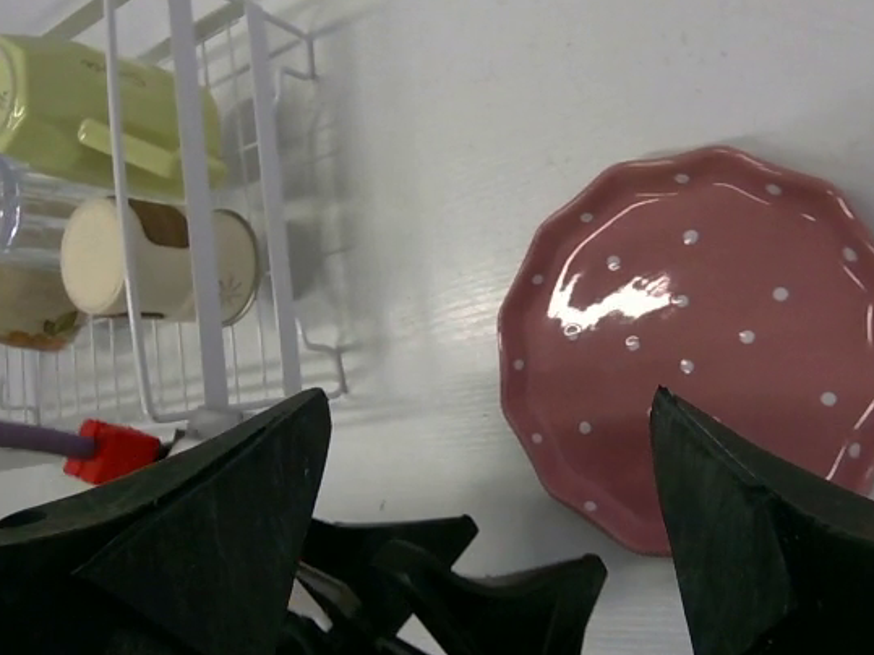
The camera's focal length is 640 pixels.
- If only the right half of the picture were kept, would the small cup at pixel (91, 250) be cropped out?
- yes
- If you faced the camera, which of your ears, left or right, would be nearer to the small cup at pixel (91, 250)?
- right
- If you slide a sheet of paper down over the printed photo from its top edge, which of the pale yellow-green mug at pixel (39, 85) or the small cup at pixel (91, 250) gets hidden first?
- the pale yellow-green mug
